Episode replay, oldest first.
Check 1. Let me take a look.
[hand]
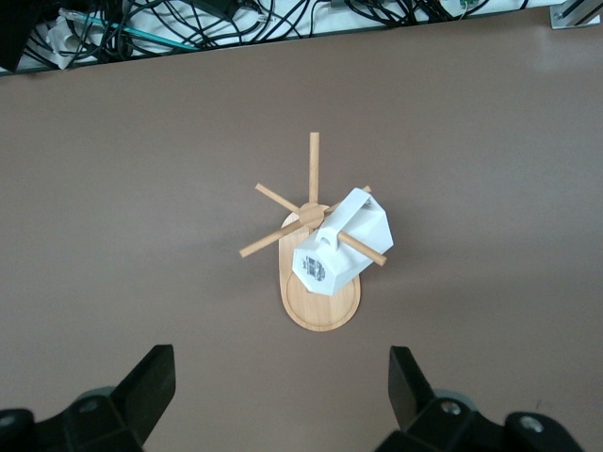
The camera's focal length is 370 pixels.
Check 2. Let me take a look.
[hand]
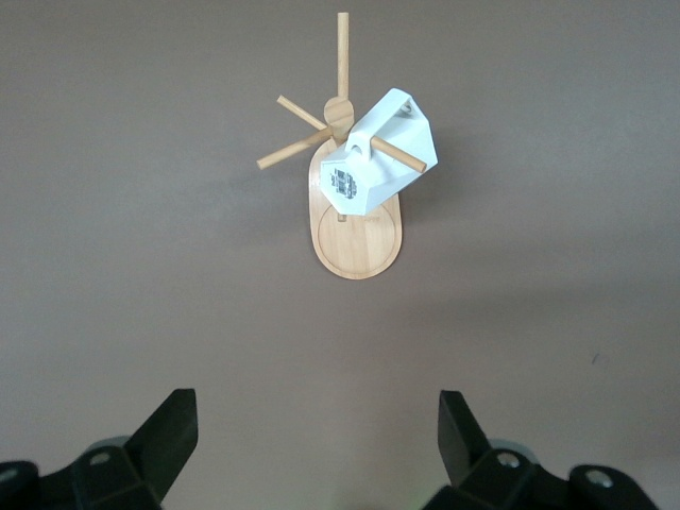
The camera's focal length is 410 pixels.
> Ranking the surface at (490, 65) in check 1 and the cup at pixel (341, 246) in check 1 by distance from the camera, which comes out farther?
surface at (490, 65) in check 1
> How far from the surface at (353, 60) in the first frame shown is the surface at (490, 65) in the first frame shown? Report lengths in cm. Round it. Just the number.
24
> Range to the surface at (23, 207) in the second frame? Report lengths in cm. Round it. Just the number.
66
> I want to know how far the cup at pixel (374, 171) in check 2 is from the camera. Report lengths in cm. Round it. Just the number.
37
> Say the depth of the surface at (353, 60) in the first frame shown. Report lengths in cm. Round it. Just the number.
64
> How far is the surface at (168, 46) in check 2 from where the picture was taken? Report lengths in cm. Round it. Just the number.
62
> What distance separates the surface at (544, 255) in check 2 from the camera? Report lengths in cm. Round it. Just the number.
63
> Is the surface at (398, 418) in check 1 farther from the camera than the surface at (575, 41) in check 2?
No
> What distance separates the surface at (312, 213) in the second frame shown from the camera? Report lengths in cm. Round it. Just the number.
63
